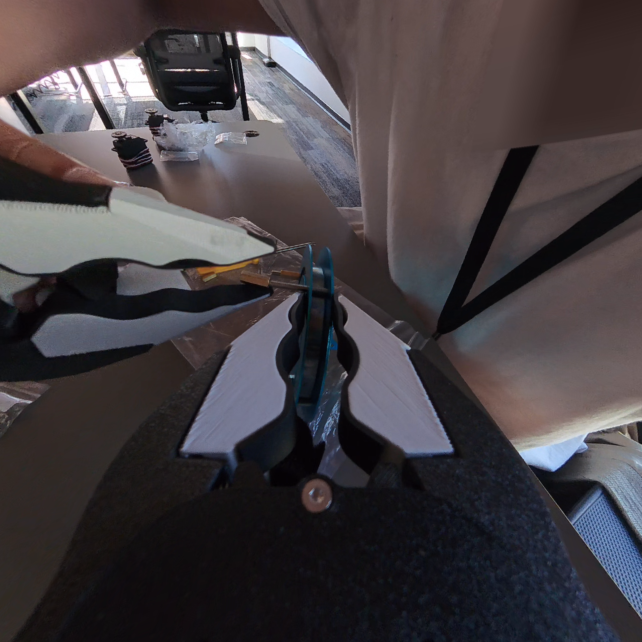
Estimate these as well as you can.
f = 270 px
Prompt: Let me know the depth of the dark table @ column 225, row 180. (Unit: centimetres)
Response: ~43.8 cm.

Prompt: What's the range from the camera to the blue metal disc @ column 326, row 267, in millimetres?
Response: ~152 mm.

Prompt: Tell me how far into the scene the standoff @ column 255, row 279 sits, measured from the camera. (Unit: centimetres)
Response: ~14.1 cm.

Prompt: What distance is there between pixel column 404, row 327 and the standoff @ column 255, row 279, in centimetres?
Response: ~18.3 cm.

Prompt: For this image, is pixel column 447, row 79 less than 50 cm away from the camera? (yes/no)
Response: Yes.

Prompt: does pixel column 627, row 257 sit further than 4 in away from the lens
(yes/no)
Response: Yes.

